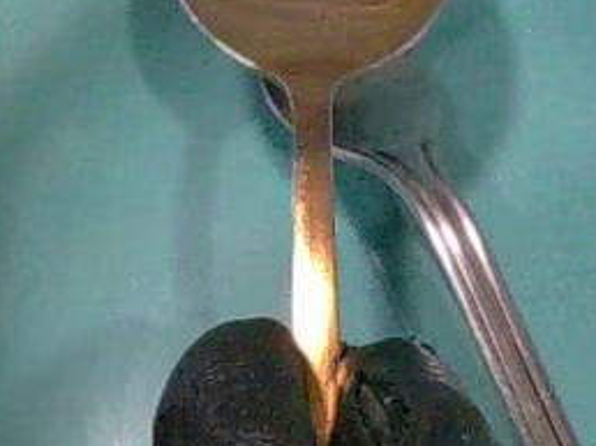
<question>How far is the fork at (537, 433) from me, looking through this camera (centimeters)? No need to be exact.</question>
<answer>Around 11 cm</answer>
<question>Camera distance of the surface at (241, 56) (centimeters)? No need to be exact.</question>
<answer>Around 12 cm</answer>
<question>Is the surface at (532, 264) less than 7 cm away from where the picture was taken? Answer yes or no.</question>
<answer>No</answer>
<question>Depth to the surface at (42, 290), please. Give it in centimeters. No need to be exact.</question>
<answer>Around 12 cm</answer>
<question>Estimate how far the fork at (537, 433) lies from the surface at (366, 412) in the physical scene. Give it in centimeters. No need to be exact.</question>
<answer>Around 4 cm</answer>
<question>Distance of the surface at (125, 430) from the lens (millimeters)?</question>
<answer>Around 114 mm</answer>
